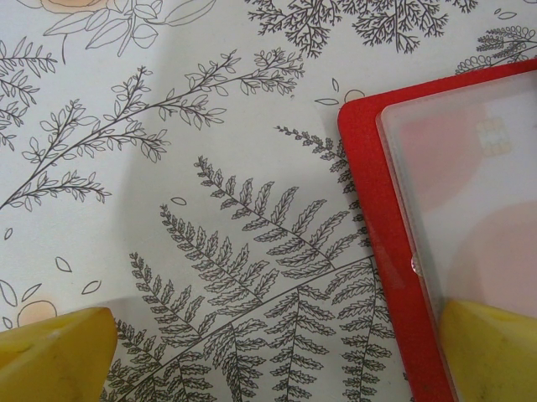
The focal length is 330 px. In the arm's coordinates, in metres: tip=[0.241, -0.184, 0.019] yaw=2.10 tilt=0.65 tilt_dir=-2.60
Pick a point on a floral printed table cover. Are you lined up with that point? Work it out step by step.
Floral printed table cover: at (178, 194)
Spot straight below the gripper: (277, 317)
Gap right in the picture ≈ -0.032 m
Gap up in the picture ≈ 0.040 m
Picture right, in the arm's axes = (cos(yaw), sin(yaw)) = (cos(2.10), sin(2.10)) = (-0.505, 0.863)
Picture up, in the arm's axes = (-sin(yaw), cos(yaw)) = (-0.863, -0.505)
Move = gap right × picture right + gap up × picture up = -0.032 × (-0.505, 0.863) + 0.040 × (-0.863, -0.505) = (-0.018, -0.048) m
Target = tip + move = (0.241, -0.184) + (-0.018, -0.048) = (0.223, -0.232) m
Length of the move = √((-0.018)² + (-0.048)²) = 0.051 m
Lined up (within 0.02 m)? 0.051 ≥ 0.02, so no
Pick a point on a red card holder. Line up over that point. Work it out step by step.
Red card holder: at (409, 306)
Spot straight below the gripper: (277, 317)
Gap right in the picture ≈ 0.039 m
Gap up in the picture ≈ 0.004 m
Picture right, in the arm's axes = (cos(yaw), sin(yaw)) = (cos(2.10), sin(2.10)) = (-0.505, 0.863)
Picture up, in the arm's axes = (-sin(yaw), cos(yaw)) = (-0.863, -0.505)
Move = gap right × picture right + gap up × picture up = 0.039 × (-0.505, 0.863) + 0.004 × (-0.863, -0.505) = (-0.023, 0.032) m
Target = tip + move = (0.241, -0.184) + (-0.023, 0.032) = (0.218, -0.152) m
Length of the move = √((-0.023)² + 0.032²) = 0.039 m
Lined up already (within 0.02 m)? 0.039 ≥ 0.02, so no
